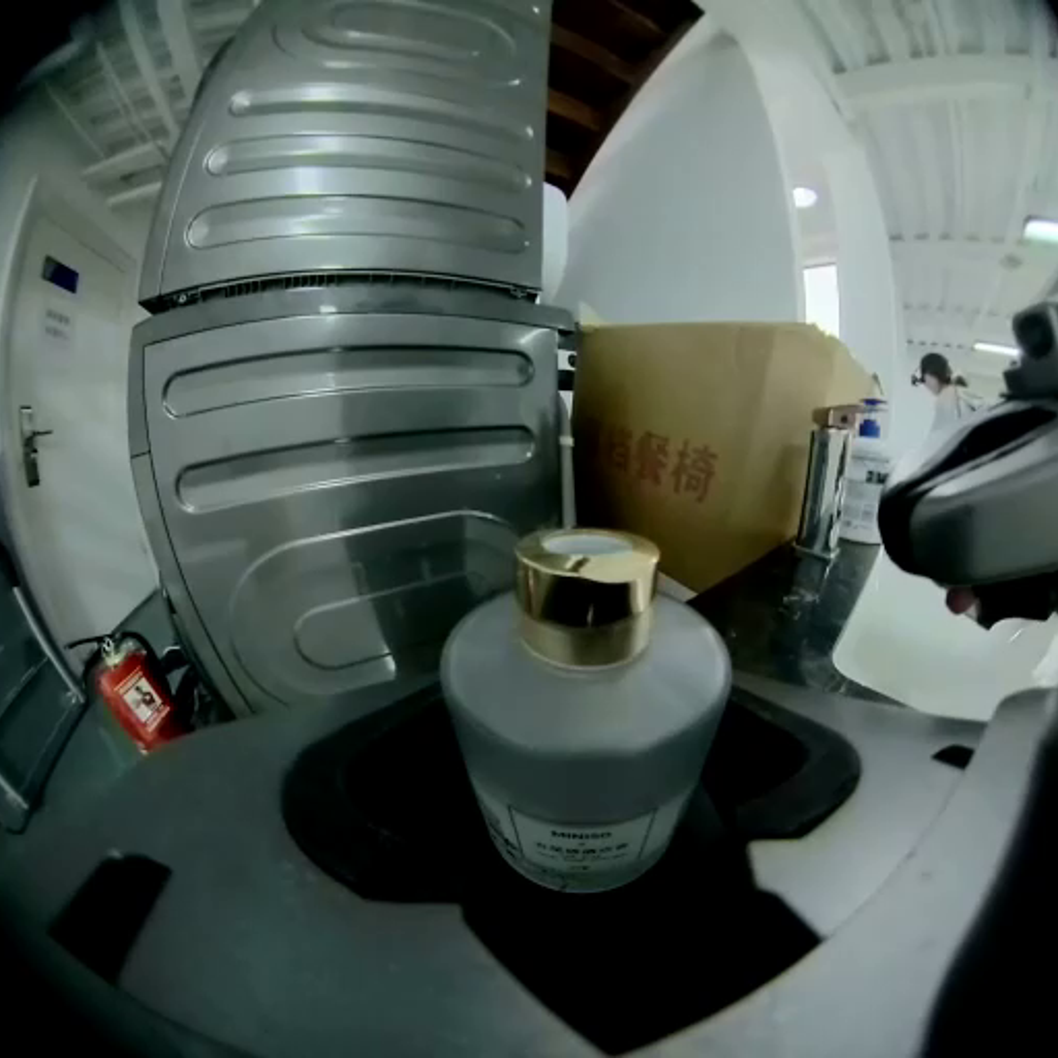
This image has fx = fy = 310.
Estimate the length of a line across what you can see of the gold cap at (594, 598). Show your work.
Actual span ~ 3.6 cm
Endpoints: (517, 598), (651, 598)
Apparent span = 651 - 517 = 134 px
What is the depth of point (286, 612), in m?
0.265
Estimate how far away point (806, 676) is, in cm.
15.1
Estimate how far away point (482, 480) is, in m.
0.368
